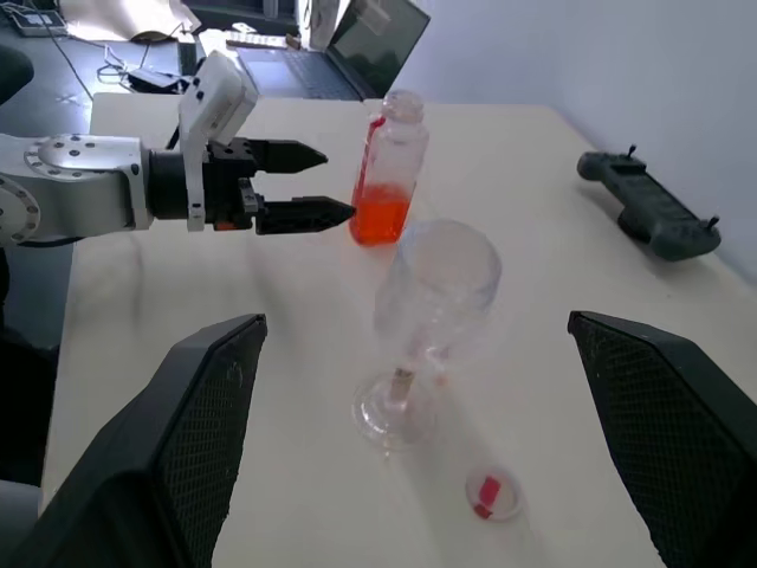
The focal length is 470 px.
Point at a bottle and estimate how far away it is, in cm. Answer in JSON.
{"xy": [398, 135], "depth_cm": 41.6}
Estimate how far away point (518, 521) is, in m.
0.327
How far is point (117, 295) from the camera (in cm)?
39.5
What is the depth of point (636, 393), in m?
0.079
